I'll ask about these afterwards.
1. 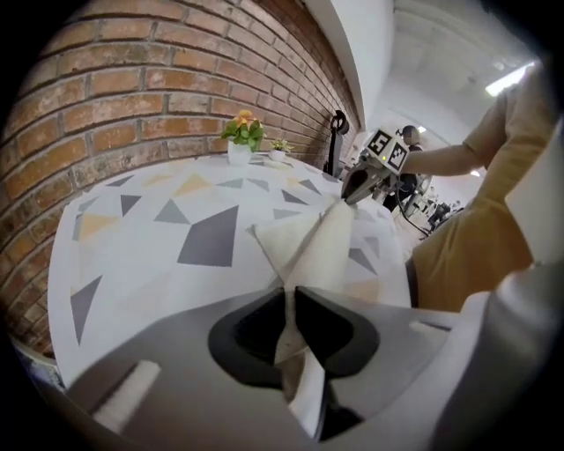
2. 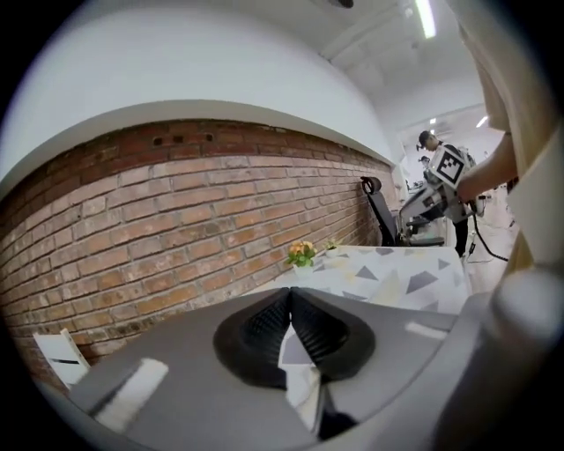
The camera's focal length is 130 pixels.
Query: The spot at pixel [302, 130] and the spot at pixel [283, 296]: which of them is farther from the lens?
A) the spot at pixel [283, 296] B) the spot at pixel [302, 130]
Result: B
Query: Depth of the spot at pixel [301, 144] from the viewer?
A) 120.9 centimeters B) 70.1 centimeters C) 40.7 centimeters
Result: B
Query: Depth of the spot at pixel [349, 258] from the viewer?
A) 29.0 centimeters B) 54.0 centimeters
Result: B
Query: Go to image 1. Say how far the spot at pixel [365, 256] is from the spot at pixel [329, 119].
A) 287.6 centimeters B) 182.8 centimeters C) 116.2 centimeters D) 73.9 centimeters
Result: C
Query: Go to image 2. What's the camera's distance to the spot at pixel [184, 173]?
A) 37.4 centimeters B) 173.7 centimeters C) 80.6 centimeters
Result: A
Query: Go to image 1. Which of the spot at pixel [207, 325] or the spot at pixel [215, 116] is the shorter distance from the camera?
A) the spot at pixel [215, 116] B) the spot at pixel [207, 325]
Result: B
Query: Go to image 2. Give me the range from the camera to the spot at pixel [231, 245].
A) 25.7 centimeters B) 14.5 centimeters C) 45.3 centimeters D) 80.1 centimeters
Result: C
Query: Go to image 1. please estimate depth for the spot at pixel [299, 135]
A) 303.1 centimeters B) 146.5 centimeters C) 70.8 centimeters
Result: C
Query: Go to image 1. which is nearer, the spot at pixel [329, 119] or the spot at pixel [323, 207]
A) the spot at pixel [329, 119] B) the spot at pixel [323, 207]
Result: B
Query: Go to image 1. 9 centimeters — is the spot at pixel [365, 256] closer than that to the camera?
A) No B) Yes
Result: A
